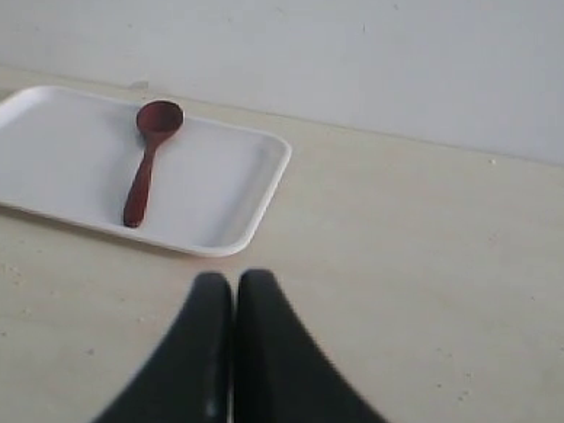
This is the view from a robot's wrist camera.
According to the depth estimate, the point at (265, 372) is nine centimetres from the camera.
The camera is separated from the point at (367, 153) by sixty-six centimetres.
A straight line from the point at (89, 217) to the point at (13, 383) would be fifteen centimetres long.
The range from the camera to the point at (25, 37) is seventy-one centimetres.
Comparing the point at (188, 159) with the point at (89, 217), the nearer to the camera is the point at (89, 217).
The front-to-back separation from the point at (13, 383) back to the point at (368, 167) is twenty-six centimetres.
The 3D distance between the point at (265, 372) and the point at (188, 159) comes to fifty-two centimetres.
